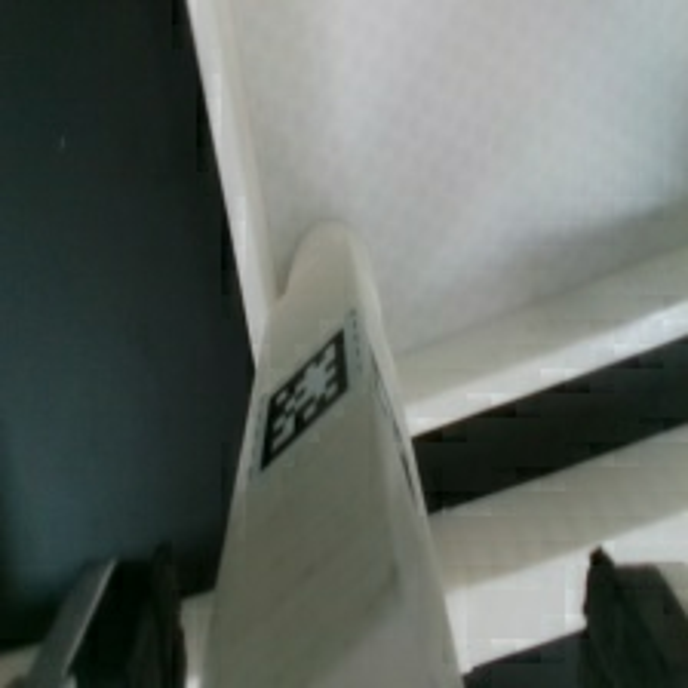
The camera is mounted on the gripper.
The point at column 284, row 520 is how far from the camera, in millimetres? 79
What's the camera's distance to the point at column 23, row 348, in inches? 7.2
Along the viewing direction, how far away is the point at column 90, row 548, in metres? 0.201
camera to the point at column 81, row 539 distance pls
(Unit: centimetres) 20.0
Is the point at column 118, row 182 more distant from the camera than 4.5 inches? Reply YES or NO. YES
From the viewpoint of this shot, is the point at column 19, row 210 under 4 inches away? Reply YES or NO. NO
